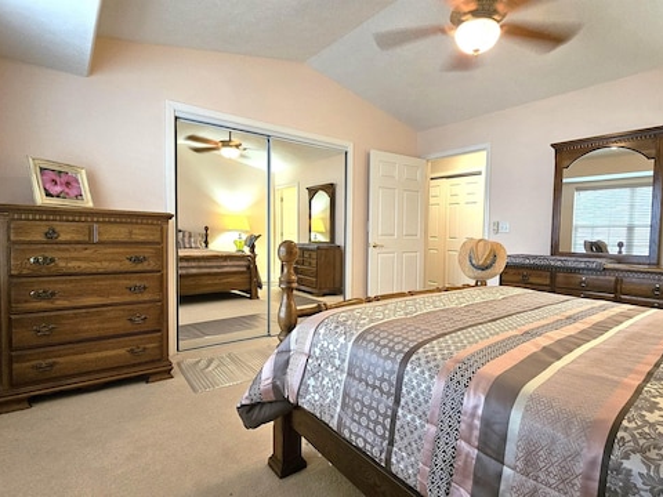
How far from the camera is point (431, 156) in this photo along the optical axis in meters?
4.68

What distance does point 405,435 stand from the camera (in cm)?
100

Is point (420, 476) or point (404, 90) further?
point (404, 90)

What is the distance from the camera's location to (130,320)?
262 cm

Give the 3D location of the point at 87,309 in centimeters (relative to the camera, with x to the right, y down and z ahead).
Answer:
(-154, 39, 248)

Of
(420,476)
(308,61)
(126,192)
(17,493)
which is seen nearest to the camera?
(420,476)

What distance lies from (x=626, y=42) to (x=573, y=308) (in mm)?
2394

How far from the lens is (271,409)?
1.52 m

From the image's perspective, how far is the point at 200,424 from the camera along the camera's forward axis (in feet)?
6.95

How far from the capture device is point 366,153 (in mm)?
4326

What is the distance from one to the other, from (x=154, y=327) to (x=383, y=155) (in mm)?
2991

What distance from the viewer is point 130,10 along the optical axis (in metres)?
2.55

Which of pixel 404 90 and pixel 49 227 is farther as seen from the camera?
pixel 404 90

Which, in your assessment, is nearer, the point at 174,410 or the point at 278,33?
the point at 174,410

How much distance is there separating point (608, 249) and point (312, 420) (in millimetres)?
3145

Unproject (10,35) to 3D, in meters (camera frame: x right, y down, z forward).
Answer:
(-1.82, -1.22, 2.26)

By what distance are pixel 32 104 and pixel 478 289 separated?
3.19 metres

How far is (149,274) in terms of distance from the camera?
2.67 meters

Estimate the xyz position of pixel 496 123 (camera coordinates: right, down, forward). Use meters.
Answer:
(1.84, -1.39, 3.92)

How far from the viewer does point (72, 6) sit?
1931 mm

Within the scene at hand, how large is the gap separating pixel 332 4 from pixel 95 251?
235cm

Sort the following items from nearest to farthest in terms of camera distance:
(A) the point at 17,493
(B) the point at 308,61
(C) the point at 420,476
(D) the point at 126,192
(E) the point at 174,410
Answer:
(C) the point at 420,476, (A) the point at 17,493, (E) the point at 174,410, (D) the point at 126,192, (B) the point at 308,61

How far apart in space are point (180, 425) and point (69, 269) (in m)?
1.19
